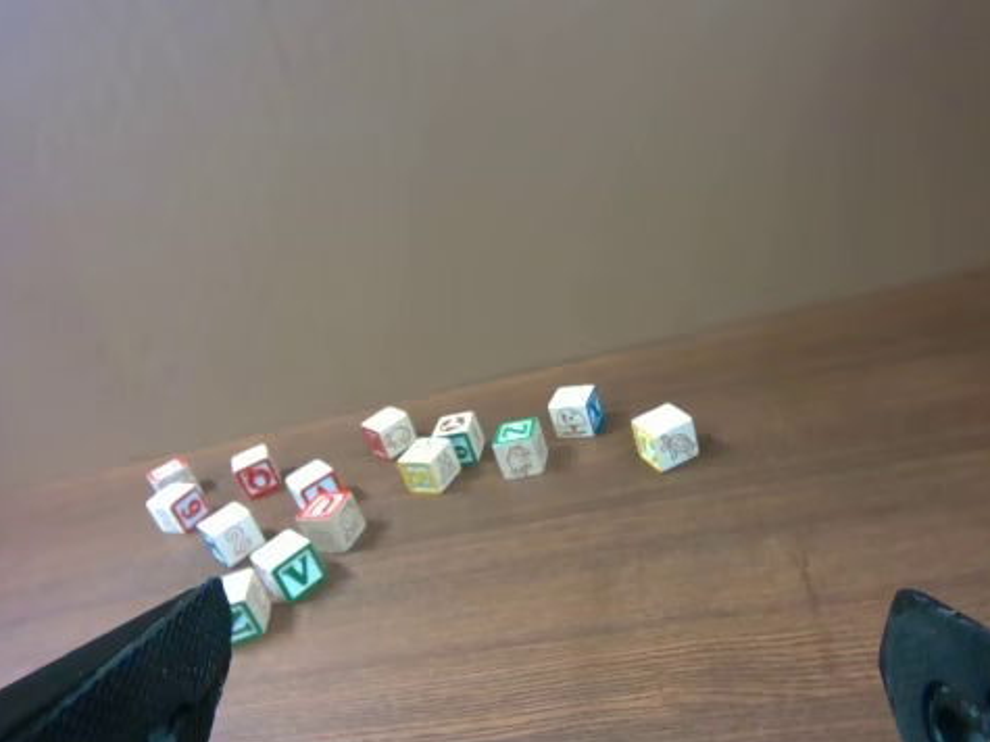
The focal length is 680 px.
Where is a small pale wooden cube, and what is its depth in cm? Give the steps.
Position in the image: (232, 532)
Edge pixels: (217, 510), (245, 556)
Apparent span = √((245 − 217)² + (556 − 510)²) = 54 px
Actual span ≈ 3.9 cm
Depth = focal length × actual span ÷ apparent span = 680 × 3.9 ÷ 54 = 49.1 cm
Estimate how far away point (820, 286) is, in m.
0.606
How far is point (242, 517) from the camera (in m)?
0.479
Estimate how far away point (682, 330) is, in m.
0.629
